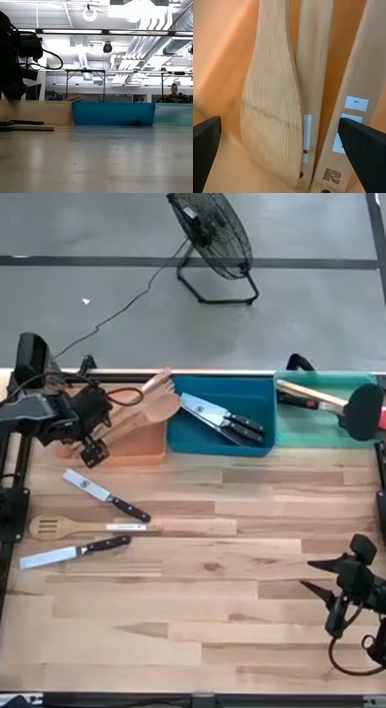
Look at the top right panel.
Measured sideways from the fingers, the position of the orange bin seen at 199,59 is 7.7 centimetres to the left.
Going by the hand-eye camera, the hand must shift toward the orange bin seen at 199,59 up.
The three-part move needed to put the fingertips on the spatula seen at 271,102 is 0.5 centimetres to the left, 0.8 centimetres up and 2.5 centimetres forward.
